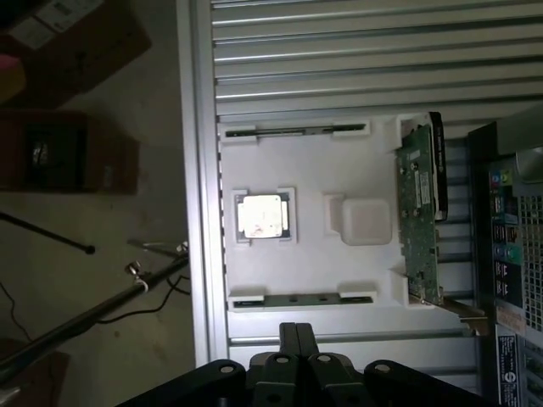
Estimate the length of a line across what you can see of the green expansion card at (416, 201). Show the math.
True size: about 14.5 cm
Edge pixels: (412, 132), (423, 300)
Size in the image = sqrt((423 - 412)^2 + (300 - 132)^2) = 168 px
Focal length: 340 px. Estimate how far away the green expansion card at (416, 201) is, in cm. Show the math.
Distance = focal length * true size / size in the image = 340 * 14.5 / 168 = 29.3 cm
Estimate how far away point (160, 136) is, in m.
1.22
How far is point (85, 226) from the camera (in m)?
1.25
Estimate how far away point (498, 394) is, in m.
0.33
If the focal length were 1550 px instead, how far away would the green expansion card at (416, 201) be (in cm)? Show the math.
Distance = focal length * true size / size in the image = 1550 * 14.5 / 168 = 133.8 cm
